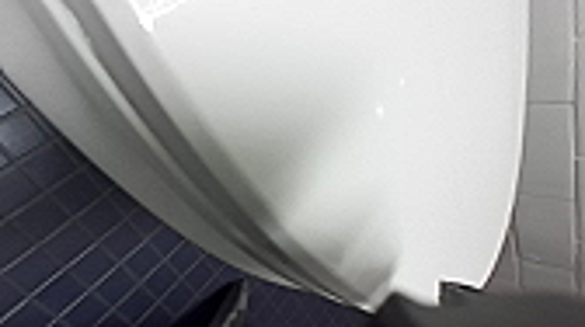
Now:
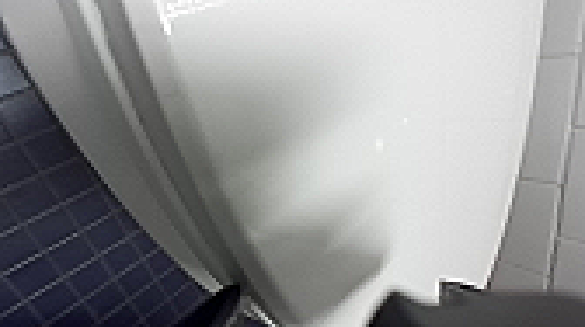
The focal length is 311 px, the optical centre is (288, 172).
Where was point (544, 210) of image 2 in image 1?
[562, 134]
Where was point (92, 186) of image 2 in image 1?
[99, 195]
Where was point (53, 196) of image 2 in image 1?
[64, 212]
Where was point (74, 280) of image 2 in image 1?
[101, 290]
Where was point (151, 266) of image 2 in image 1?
[174, 265]
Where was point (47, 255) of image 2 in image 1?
[68, 271]
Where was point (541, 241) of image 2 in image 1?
[563, 168]
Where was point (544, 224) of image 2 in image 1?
[564, 149]
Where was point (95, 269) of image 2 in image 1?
[120, 277]
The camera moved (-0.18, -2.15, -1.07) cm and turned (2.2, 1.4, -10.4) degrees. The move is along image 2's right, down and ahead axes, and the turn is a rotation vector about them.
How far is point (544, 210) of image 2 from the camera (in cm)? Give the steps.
Match in image 1: (562, 134)
Lens distortion: small
With the camera's turn undone = (562, 134) rotated by (-2.2, -1.4, 10.4) degrees = (550, 195)
Parallax in y = 195 - 210 = -15 px
Pixels from centre = 195 - 172 = 23 px
Depth = (focal length × move down - pixels from centre × move ahead) / parallax = (311 × (-2.15) - 23 × (-1.07)) / (-15) = (-668.65 - (-24.61)) / (-15) = -644.04 / (-15) = 42.9 cm
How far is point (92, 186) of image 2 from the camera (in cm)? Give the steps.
Match in image 1: (99, 195)
Lens distortion: small
With the camera's turn undone = (99, 195) rotated by (-2.2, -1.4, 10.4) degrees = (86, 172)
Parallax in y = 172 - 186 = -14 px
Pixels from centre = 172 - 172 = 0 px
Depth = (focal length × move down - pixels from centre × move ahead) / parallax = (311 × (-2.15) - 0 × (-1.07)) / (-14) = (-668.65 - 0) / (-14) = -668.65 / (-14) = 47.8 cm
